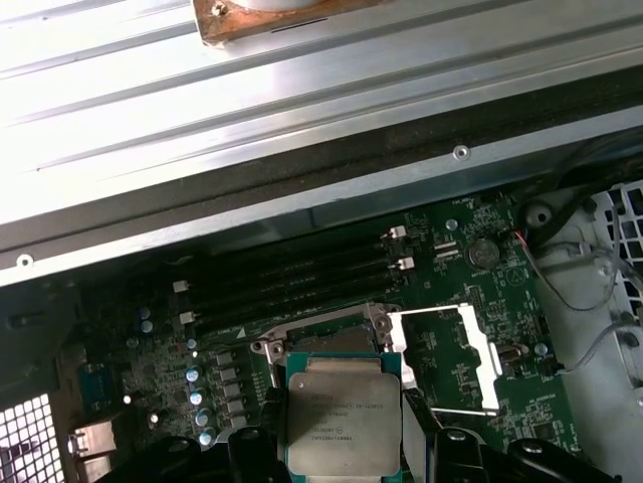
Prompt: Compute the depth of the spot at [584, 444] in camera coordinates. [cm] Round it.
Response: around 27cm

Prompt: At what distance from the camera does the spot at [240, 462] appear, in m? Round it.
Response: around 0.10m

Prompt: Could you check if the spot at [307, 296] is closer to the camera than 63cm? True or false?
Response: true

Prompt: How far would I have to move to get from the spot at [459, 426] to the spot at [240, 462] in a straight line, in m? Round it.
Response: around 0.21m

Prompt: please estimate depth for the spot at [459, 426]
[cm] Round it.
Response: around 26cm

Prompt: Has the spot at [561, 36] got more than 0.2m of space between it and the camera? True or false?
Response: true

